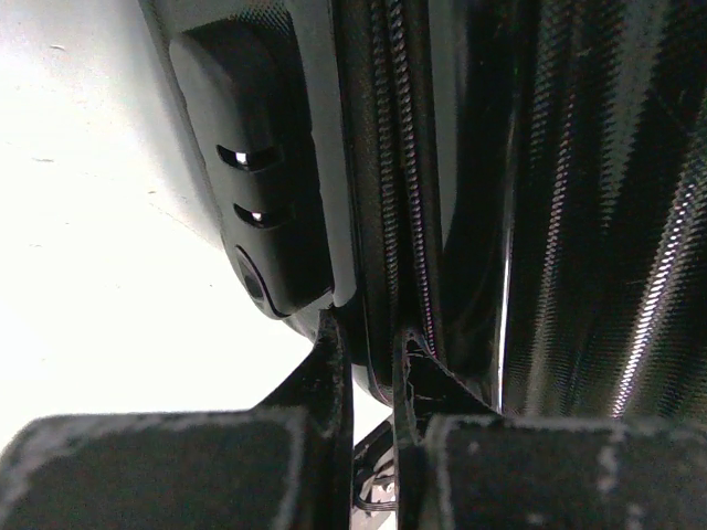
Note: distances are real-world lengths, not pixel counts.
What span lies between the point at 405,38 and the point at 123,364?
0.166 meters

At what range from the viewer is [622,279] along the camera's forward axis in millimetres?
95

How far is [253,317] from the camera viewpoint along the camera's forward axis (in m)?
0.240

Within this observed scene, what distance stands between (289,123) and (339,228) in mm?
27

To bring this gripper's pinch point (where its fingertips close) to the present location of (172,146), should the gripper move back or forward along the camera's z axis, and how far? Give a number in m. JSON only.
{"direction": "forward", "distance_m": 0.032}

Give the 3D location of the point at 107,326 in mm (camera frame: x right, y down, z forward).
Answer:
(-92, 23, 184)

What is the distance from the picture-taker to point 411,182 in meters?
0.108

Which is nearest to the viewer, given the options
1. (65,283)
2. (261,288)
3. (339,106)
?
(339,106)

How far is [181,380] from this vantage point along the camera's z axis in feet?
0.715

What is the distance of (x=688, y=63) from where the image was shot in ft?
0.223

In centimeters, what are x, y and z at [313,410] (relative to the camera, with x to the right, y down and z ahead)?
(-0.6, 2.3, 7.7)

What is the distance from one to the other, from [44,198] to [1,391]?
0.216ft

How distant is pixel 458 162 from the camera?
10.6 cm

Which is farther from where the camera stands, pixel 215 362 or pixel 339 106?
pixel 215 362

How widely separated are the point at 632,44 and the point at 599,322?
59 millimetres

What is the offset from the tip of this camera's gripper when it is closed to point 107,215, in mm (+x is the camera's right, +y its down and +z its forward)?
(-94, -35, 22)

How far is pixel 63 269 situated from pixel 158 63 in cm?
7.7

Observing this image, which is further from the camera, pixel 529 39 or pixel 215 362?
pixel 215 362

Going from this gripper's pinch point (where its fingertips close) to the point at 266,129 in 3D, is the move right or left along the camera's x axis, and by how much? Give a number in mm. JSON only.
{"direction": "left", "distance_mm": 28}

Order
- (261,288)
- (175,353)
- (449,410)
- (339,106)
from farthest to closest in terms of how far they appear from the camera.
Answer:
1. (175,353)
2. (261,288)
3. (339,106)
4. (449,410)

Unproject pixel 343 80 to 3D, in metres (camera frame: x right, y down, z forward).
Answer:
(-0.002, -0.037, 0.096)

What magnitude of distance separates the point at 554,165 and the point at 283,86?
0.205 feet

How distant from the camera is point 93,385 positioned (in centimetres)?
18.7

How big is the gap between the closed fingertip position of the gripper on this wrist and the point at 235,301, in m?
0.100

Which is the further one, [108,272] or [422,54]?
[108,272]

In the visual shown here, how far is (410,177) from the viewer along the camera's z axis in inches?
4.25

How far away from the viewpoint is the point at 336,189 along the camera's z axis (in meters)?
0.110
